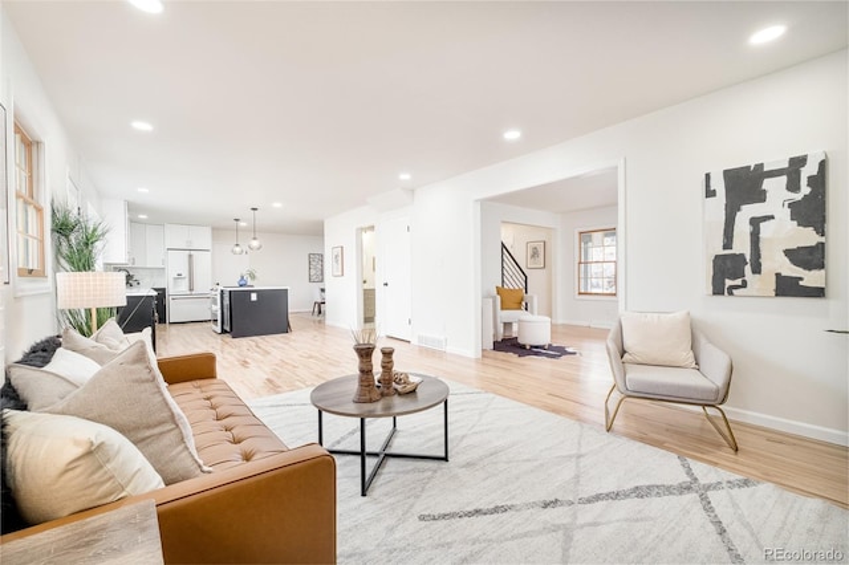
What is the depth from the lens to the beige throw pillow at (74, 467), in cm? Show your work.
Edge pixels: (8, 479), (162, 479)
Physical span parallel to the image plane ≈ 34.3 cm
Apparent span = 162 - 8 = 154 px
Focal length ≈ 380 px
Distance = focal length × physical span / apparent span = 380 × 34.3 / 154 = 84.6 cm
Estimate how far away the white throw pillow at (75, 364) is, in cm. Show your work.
Edge pixels: (52, 356), (92, 376)
Physical span parallel to the image plane ≈ 18.0 cm
Apparent span = √((92 - 52)² + (376 - 356)²) = 45 px
Distance = focal length × physical span / apparent span = 380 × 18.0 / 45 = 152.0 cm
